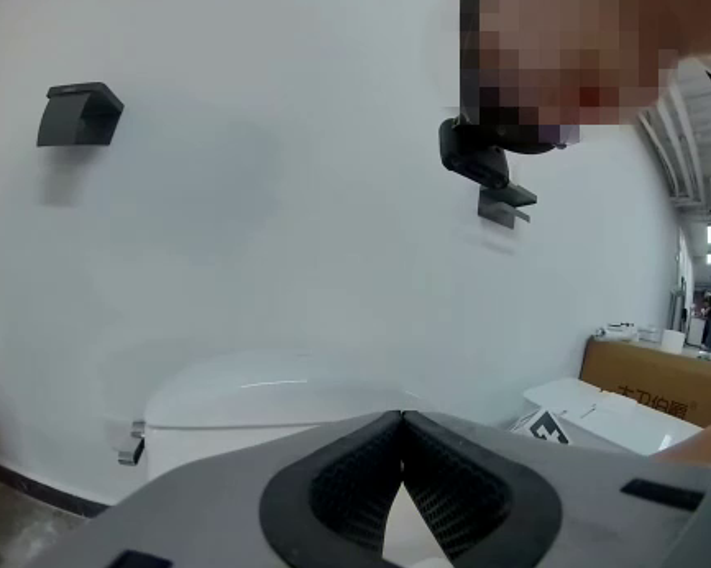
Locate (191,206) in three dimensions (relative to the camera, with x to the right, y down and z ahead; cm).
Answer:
(-37.4, -17.5, 51.2)

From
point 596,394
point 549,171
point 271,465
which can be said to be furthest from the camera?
point 549,171

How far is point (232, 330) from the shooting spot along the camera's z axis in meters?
0.547

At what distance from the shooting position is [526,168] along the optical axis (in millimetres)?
785

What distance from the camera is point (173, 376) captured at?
512 mm

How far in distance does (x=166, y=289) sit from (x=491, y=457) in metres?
0.650

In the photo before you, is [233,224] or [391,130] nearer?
[233,224]

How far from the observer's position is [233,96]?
20.25 inches

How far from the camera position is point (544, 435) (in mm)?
213

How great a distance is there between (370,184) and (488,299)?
526mm

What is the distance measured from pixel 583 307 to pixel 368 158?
1.275m

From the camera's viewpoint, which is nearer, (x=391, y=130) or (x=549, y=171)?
(x=391, y=130)

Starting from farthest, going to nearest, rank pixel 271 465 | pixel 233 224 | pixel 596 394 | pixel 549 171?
pixel 549 171 > pixel 596 394 > pixel 233 224 > pixel 271 465

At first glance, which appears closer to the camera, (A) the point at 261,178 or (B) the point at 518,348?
(A) the point at 261,178

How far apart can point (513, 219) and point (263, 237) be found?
81.0cm

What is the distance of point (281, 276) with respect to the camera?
1.873 ft

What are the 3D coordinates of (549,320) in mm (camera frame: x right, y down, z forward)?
(829, 157, 859)

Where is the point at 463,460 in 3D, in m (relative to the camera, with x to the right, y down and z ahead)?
(0.033, 0.057, 0.063)

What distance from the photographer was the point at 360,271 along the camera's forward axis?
620mm

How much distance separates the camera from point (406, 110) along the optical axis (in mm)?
634

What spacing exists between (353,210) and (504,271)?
0.563 m

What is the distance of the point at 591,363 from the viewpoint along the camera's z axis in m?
0.966

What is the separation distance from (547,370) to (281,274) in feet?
3.793
